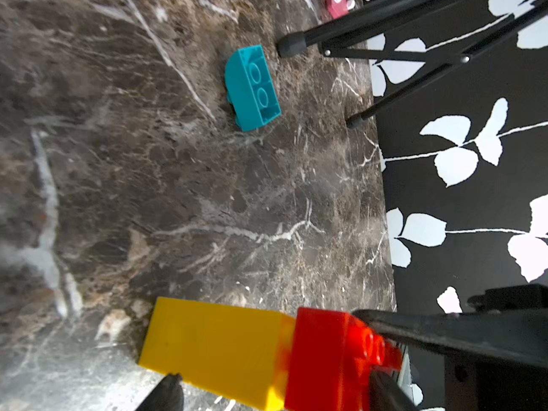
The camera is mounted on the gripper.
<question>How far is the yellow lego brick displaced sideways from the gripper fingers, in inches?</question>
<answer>Should be 0.8 inches to the left.</answer>
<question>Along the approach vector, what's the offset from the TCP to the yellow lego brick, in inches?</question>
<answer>Close to 0.8 inches.</answer>
